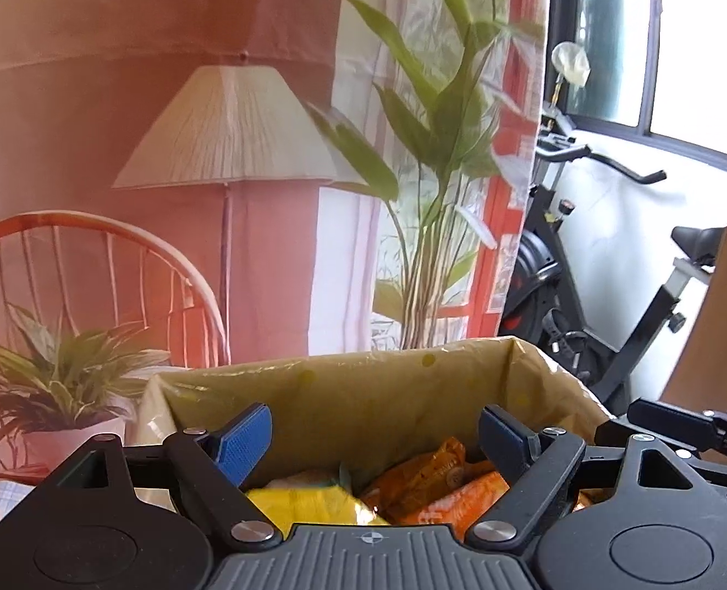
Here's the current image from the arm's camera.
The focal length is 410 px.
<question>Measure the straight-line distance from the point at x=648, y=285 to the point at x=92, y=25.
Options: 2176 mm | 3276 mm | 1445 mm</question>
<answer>1445 mm</answer>
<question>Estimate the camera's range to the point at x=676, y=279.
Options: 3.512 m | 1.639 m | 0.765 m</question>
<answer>0.765 m</answer>
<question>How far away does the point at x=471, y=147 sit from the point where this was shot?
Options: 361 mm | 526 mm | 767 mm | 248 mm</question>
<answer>526 mm</answer>
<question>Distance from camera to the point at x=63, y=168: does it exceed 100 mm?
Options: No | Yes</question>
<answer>Yes</answer>
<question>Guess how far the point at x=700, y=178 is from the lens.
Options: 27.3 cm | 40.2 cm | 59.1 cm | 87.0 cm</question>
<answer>87.0 cm</answer>
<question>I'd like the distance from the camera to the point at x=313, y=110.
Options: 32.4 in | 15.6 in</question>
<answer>15.6 in</answer>
